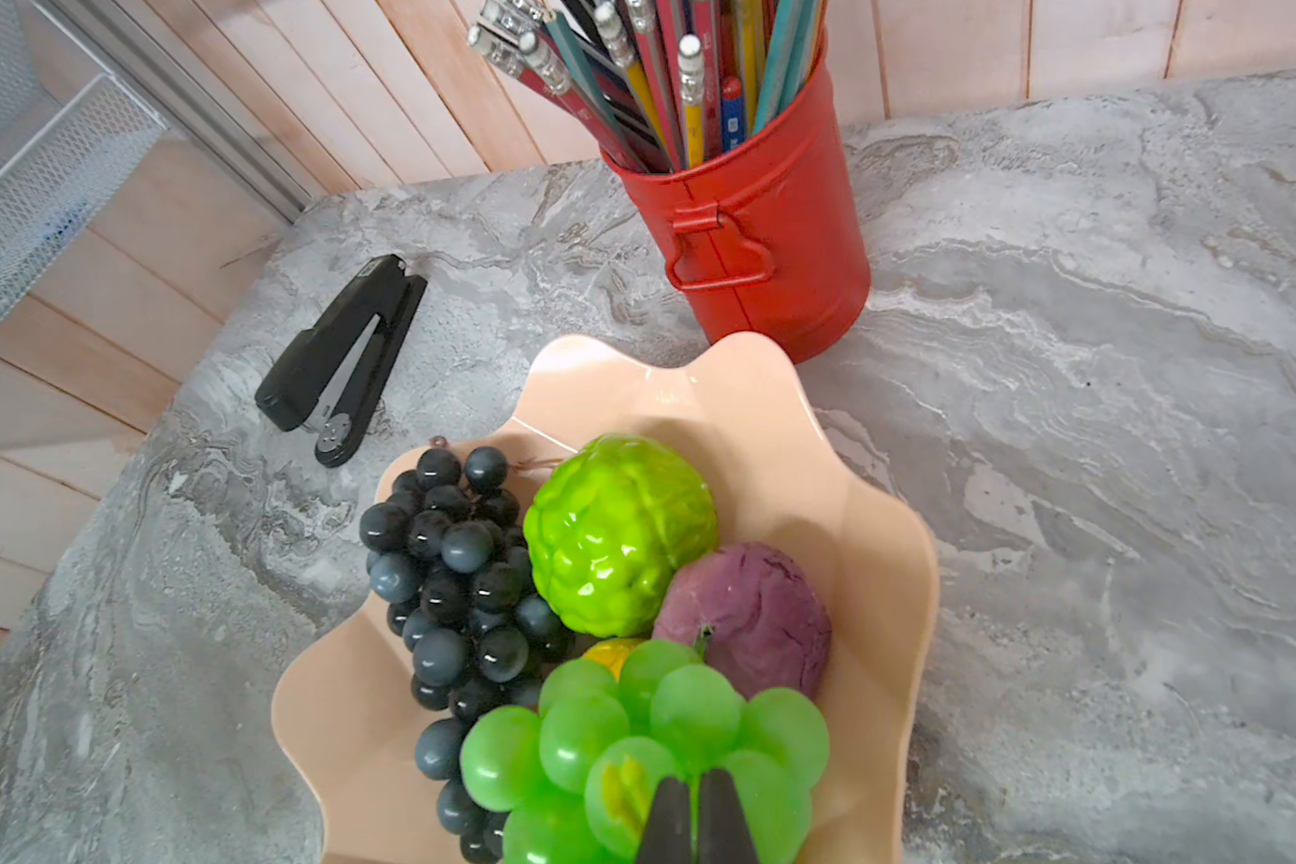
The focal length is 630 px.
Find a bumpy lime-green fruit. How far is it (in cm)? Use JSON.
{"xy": [618, 521], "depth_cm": 21.4}
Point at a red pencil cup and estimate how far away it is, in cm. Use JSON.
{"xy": [755, 217], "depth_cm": 24.1}
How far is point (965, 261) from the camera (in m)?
0.299
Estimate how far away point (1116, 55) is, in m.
0.328
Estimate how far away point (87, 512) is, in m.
0.588
